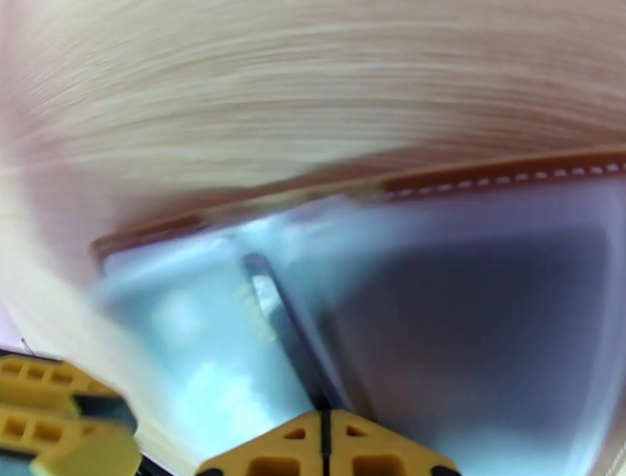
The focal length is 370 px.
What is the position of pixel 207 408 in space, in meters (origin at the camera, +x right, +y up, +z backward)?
(-0.045, -0.072, -0.139)

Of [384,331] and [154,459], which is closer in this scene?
[384,331]

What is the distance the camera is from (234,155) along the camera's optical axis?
72 mm

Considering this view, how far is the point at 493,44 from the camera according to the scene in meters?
0.043

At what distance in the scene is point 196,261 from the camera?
8.9 centimetres

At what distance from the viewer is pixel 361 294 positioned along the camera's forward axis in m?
0.072

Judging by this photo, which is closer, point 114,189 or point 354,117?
point 354,117

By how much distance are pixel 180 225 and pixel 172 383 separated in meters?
0.090

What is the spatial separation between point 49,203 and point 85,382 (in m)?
0.078

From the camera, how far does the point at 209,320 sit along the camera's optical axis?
0.316 ft

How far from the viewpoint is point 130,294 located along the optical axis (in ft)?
0.397

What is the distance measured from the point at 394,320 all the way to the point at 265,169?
1.54 inches

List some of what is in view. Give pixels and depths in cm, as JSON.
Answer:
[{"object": "thin dark credit card", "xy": [288, 334], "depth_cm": 8.6}]

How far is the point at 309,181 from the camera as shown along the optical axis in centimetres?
6.8

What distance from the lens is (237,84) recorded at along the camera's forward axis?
0.064m

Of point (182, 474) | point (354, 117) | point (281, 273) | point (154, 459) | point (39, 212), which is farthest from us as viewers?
point (154, 459)

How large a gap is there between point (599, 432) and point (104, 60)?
161 millimetres

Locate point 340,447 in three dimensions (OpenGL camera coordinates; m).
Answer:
(0.006, -0.044, -0.068)
